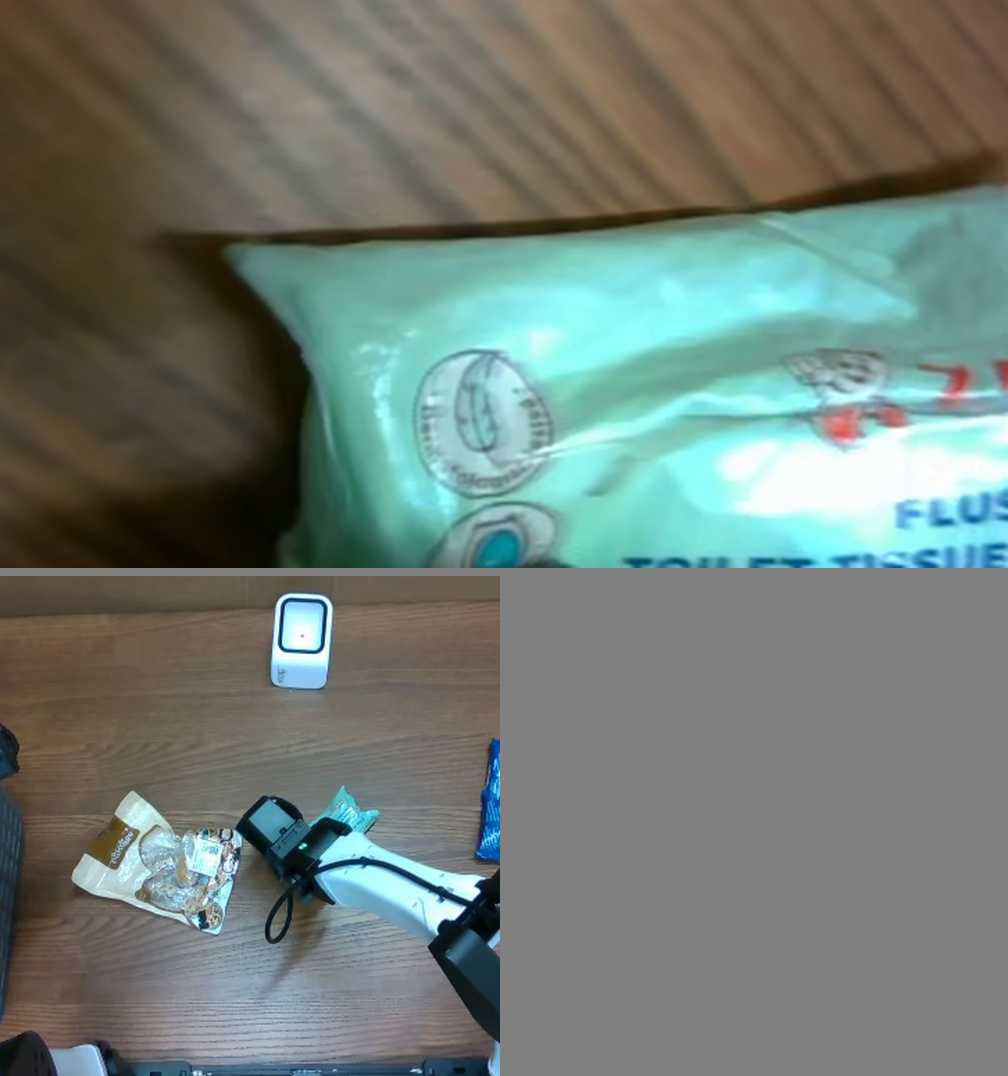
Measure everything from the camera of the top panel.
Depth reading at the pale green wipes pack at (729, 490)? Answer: 10.1cm
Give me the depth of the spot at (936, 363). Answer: 11.0cm
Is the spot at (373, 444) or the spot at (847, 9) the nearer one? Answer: the spot at (373, 444)
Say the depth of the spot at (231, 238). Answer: 9.1cm
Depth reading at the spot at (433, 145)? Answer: 10.0cm
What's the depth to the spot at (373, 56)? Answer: 9.5cm
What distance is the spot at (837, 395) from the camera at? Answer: 10.5cm
